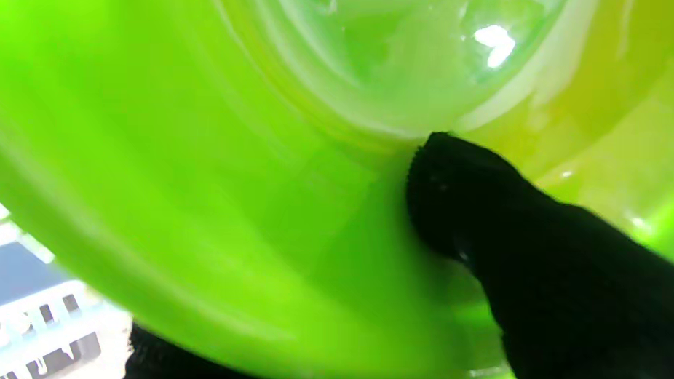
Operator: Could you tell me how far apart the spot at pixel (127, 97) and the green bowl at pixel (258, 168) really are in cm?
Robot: 3.2
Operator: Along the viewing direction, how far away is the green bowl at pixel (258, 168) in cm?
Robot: 9.9
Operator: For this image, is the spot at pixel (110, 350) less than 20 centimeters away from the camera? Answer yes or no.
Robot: No
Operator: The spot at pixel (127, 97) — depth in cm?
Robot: 8.6
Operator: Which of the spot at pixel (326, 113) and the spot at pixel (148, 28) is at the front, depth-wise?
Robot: spot at pixel (148, 28)
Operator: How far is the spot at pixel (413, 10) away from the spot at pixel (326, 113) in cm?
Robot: 3.9
